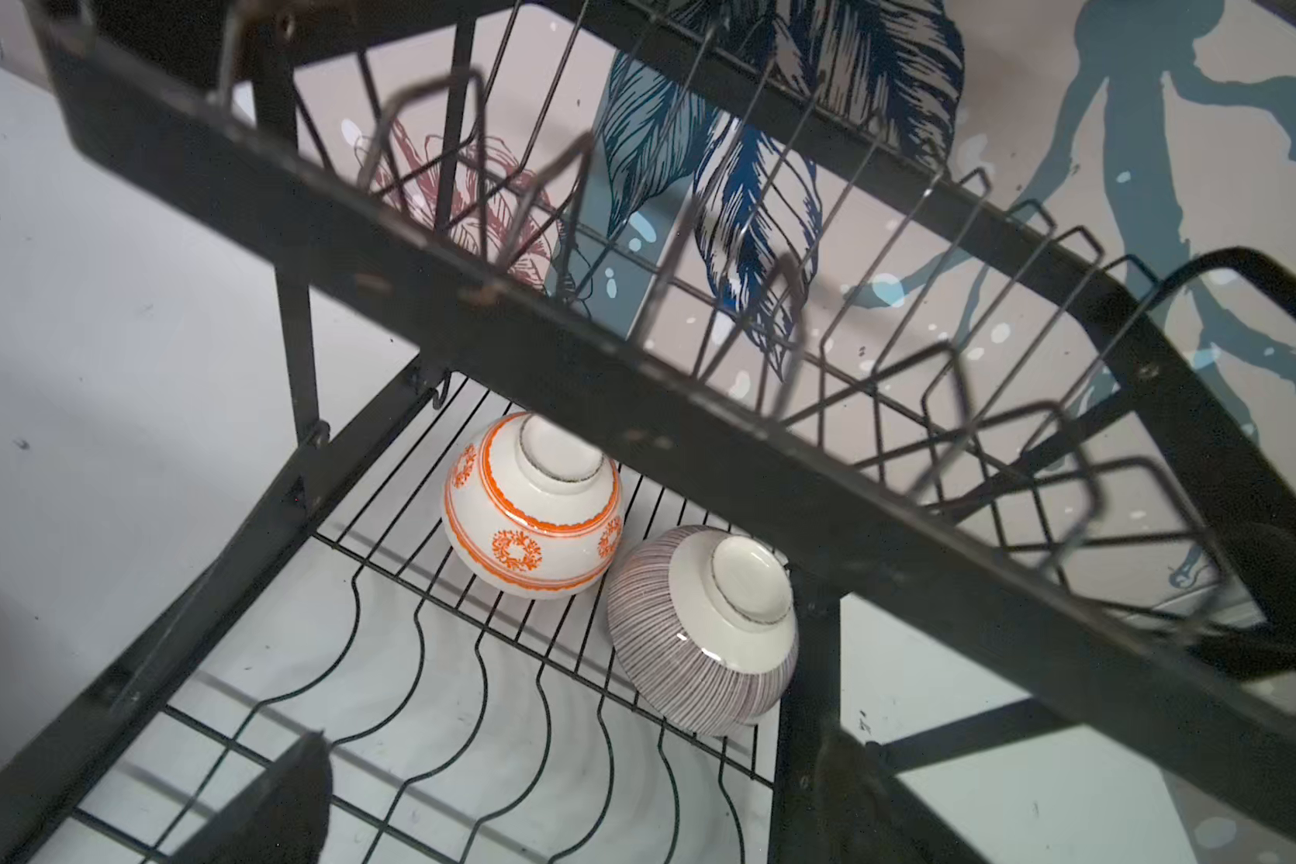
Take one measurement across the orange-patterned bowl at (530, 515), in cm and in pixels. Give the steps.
Actual span ≈ 10.3 cm
Edges: (453, 466), (615, 555)
Apparent span = √((615 − 453)² + (555 − 466)²) = 185 px
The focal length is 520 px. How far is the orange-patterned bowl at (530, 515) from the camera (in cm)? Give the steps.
Depth = focal length × actual span / apparent span = 520 × 10.3 / 185 = 29.0 cm
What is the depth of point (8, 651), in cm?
22.6
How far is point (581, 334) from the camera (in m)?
0.07
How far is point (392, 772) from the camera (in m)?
0.24
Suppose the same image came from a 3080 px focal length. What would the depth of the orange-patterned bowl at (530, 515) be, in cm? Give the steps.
Depth = focal length × actual span / apparent span = 3080 × 10.3 / 185 = 171.5 cm
